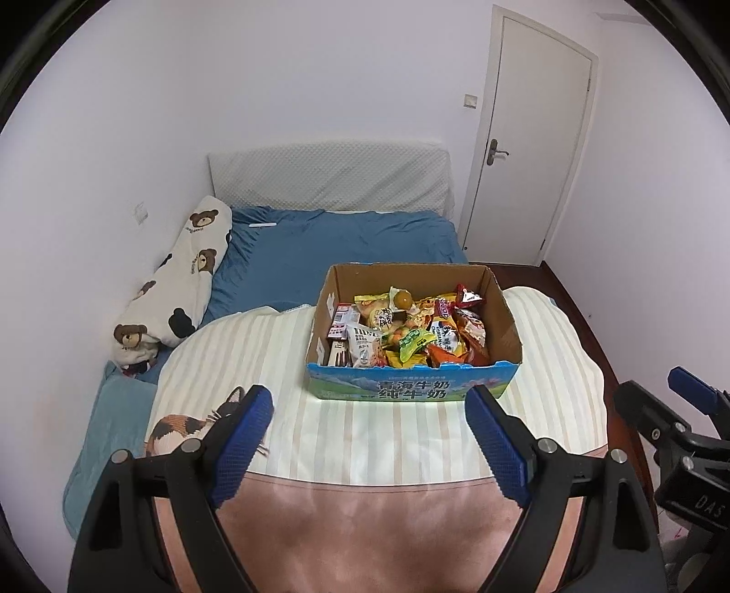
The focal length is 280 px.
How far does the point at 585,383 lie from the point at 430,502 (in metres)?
0.401

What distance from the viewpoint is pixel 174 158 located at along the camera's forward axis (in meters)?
1.086

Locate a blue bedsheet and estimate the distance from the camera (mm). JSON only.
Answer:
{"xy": [337, 246], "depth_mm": 1405}

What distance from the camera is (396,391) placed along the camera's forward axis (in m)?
0.431

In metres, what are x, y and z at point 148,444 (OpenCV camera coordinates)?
(-0.427, 0.258, 0.379)

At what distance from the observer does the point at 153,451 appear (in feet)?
1.203

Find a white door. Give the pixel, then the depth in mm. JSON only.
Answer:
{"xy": [530, 151], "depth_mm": 1472}

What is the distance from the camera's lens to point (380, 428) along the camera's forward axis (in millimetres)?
427

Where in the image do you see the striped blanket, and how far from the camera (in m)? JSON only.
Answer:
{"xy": [411, 437], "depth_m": 0.415}

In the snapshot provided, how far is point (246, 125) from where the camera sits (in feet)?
4.211

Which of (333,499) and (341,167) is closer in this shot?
(333,499)

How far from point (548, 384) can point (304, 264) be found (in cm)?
113.0

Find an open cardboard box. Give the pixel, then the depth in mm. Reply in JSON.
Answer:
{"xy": [506, 320], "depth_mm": 451}

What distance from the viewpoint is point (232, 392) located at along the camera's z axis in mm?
452

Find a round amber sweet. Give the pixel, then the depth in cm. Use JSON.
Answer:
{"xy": [404, 299], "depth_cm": 56.2}

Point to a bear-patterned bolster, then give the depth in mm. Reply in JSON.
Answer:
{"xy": [183, 282], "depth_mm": 1028}

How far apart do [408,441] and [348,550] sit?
19.8 centimetres

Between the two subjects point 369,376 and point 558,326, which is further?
point 558,326

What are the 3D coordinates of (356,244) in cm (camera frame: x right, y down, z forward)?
(-5.1, -35.2, 141.2)

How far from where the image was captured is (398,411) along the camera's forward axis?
44.6 cm

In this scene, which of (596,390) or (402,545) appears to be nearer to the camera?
(402,545)

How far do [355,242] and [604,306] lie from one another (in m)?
1.812

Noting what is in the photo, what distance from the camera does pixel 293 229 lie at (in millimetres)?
1516
